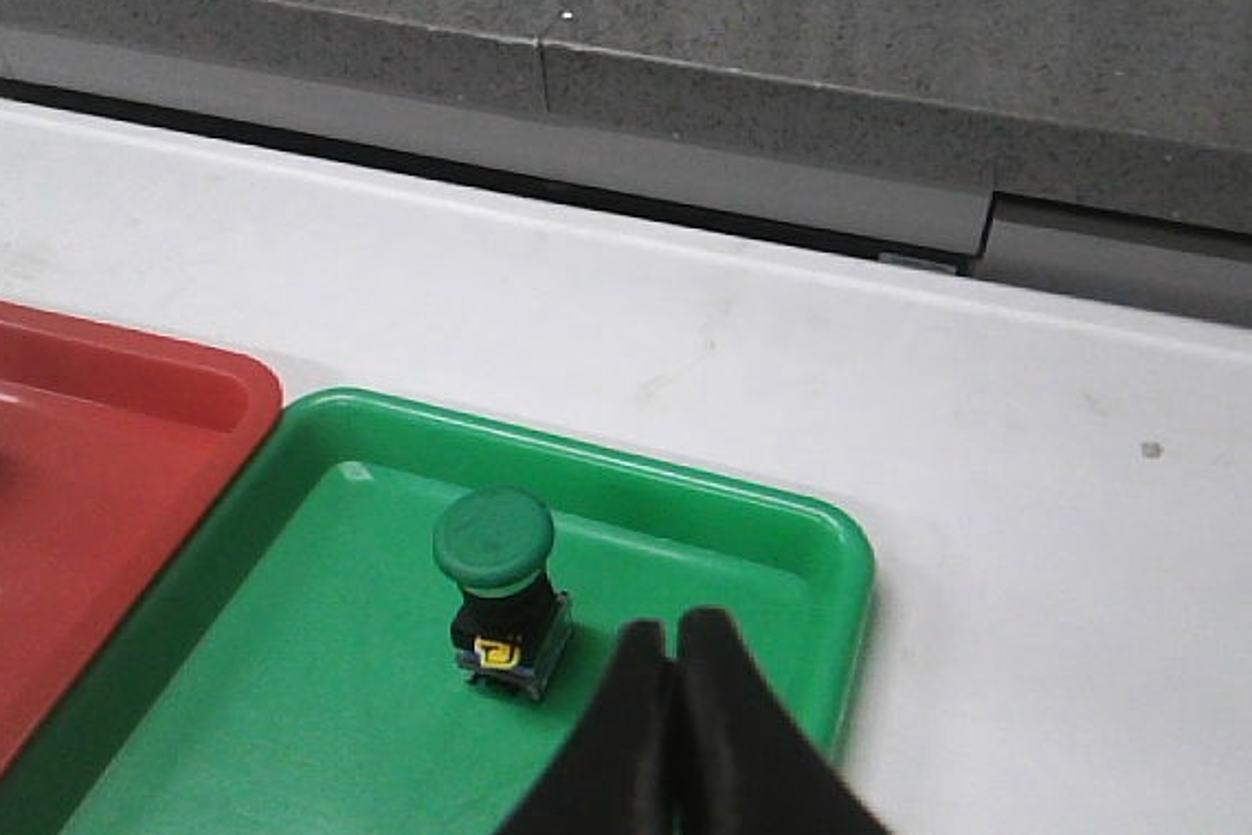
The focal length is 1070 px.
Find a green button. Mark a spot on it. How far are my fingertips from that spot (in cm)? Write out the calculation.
Where the fingertips would meet: at (687, 697), depth ≈ 11.7 cm
Green button: at (493, 539), depth ≈ 33.4 cm
Forward = object depth - fingertip depth = 33.4 - 11.7 = 21.7 cm
Right of the fingertips ≈ -5.9 cm
Down from the fingertips ≈ 1.0 cm
Distance = √(forward² + right² + down²) = √(21.7² + (-5.9)² + 1.0²) = 22.5 cm
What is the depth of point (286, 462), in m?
0.44
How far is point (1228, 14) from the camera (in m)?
0.53
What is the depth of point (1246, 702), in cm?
37.9
